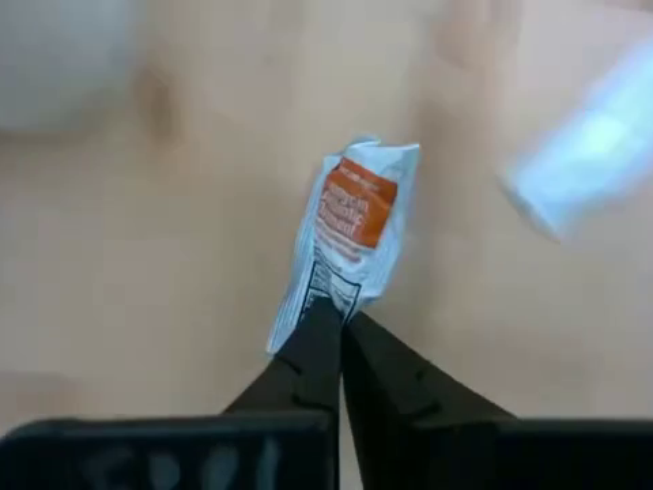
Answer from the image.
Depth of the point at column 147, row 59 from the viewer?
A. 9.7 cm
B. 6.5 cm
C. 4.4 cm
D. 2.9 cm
A
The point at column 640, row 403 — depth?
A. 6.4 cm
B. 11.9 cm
B
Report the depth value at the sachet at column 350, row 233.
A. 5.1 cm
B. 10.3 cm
B
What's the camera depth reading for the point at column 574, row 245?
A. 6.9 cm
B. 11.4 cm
B
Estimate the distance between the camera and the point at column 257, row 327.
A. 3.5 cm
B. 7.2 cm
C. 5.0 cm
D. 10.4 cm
D
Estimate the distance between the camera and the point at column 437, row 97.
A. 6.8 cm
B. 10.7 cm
B
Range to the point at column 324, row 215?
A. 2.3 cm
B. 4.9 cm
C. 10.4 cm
C
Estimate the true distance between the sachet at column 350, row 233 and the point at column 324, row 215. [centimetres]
0.7 cm
